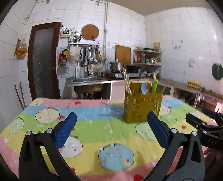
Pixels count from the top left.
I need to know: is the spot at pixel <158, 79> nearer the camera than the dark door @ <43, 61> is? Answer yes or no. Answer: No
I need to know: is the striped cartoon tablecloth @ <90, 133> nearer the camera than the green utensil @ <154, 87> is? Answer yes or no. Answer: Yes
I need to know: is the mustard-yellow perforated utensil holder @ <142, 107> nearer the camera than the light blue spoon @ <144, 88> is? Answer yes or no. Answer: Yes
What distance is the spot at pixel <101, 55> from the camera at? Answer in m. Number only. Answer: 1.631
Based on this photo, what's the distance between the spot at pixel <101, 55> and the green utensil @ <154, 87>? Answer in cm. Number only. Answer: 147.6
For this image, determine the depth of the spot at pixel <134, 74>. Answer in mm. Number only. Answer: 1538
